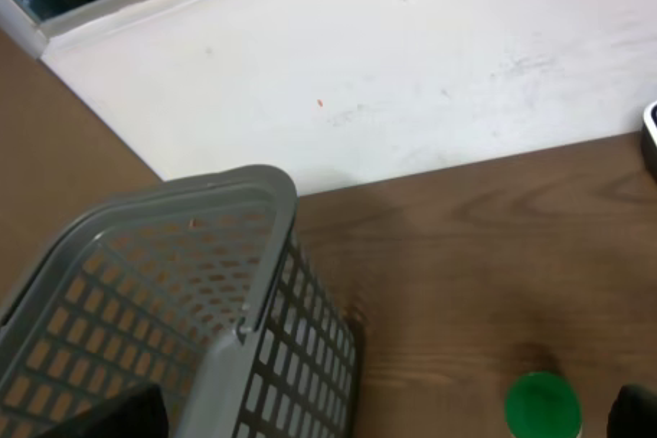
### Is the ribbed green cap sitting left or right of the fingertips?
(A) left
(B) right
(B) right

### Estimate the camera's range to the ribbed green cap.
(A) 41 cm
(B) 70 cm
(A) 41 cm

